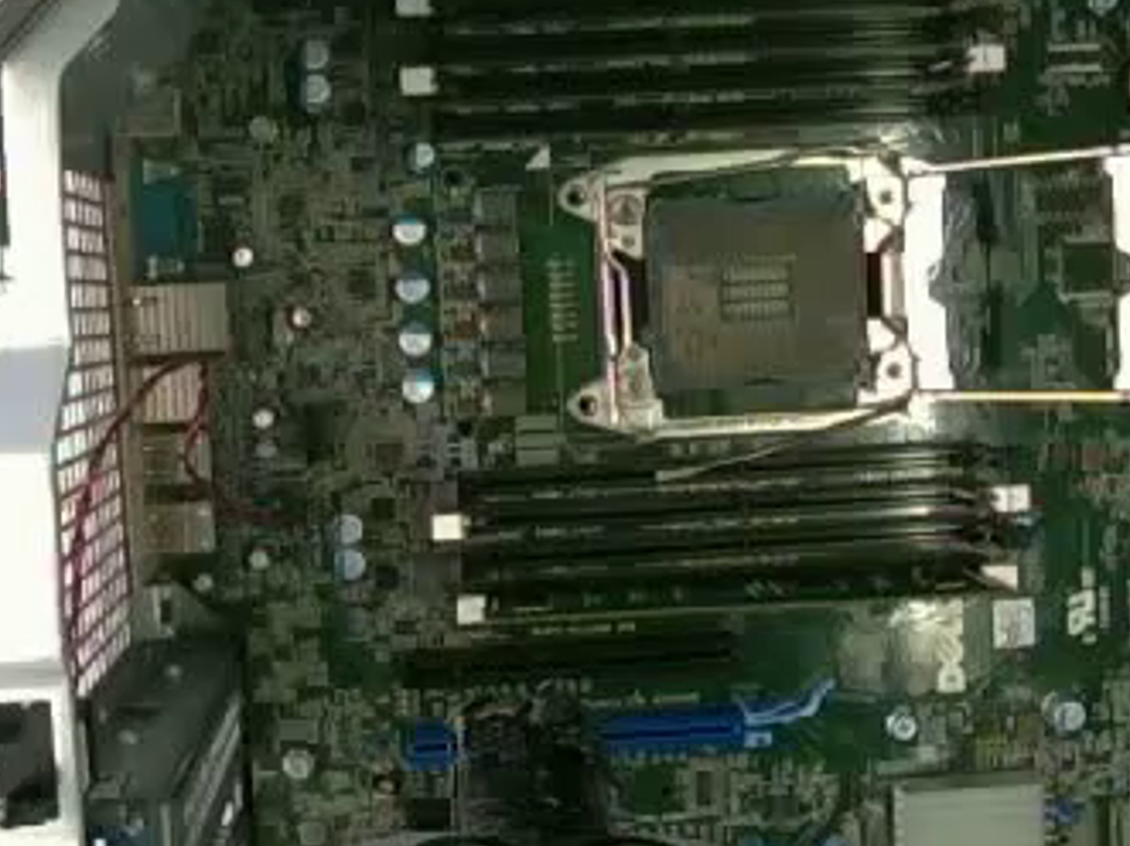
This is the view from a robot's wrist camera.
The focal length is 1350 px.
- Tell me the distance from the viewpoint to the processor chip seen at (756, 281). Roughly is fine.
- 0.36 m
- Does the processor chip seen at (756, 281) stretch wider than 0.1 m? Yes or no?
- no
